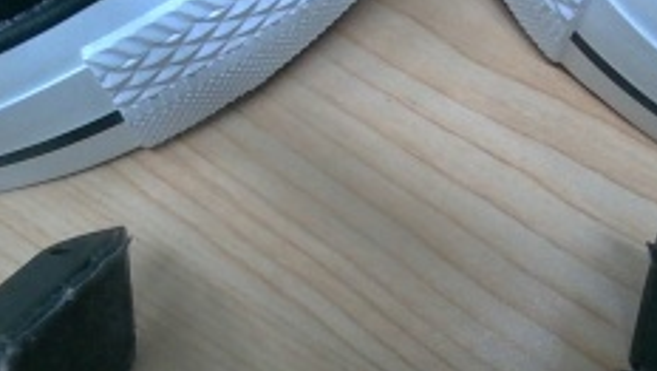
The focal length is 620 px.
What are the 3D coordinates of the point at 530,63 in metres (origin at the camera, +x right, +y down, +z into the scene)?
(0.043, -0.026, 0.134)

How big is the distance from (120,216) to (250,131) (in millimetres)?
30

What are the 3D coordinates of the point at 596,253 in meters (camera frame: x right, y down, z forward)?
(0.048, 0.012, 0.111)

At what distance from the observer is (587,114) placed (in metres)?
0.127

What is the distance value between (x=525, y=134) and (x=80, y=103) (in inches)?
3.27

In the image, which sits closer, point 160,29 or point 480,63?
point 160,29

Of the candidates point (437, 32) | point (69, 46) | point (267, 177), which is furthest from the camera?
point (437, 32)

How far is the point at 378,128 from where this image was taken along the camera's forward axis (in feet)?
0.410

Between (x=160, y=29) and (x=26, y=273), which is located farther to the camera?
(x=160, y=29)

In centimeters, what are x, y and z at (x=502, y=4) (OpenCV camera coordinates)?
(3.9, -4.1, 14.3)

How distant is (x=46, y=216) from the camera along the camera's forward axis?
11.4 centimetres

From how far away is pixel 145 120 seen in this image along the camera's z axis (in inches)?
4.34

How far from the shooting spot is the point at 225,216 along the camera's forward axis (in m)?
0.114

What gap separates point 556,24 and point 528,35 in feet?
0.055

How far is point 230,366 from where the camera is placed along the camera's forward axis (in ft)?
0.325

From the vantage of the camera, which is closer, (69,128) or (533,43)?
(69,128)

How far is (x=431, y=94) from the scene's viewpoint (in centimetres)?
13.0

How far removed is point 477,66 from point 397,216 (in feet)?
0.135

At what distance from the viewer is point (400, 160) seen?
0.121m

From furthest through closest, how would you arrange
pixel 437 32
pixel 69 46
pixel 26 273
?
1. pixel 437 32
2. pixel 69 46
3. pixel 26 273

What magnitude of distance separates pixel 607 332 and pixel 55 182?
0.104 meters

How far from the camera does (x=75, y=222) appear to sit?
4.45 inches

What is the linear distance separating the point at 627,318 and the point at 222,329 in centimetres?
6.9
